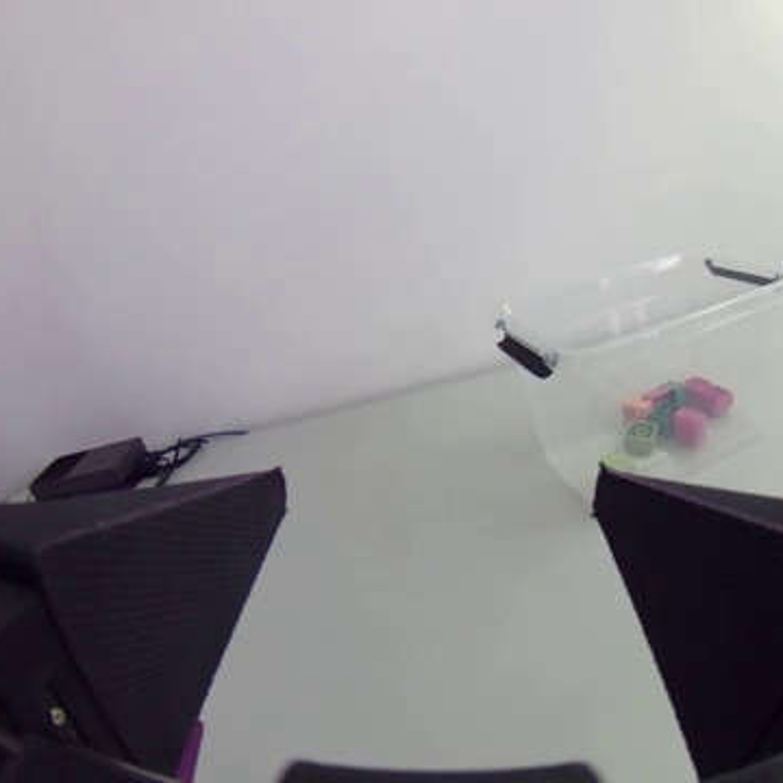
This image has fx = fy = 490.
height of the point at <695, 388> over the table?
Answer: 102 millimeters
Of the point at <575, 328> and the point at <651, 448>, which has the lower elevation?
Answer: the point at <651, 448>
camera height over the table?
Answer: 317 millimeters
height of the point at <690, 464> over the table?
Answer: 0 millimeters
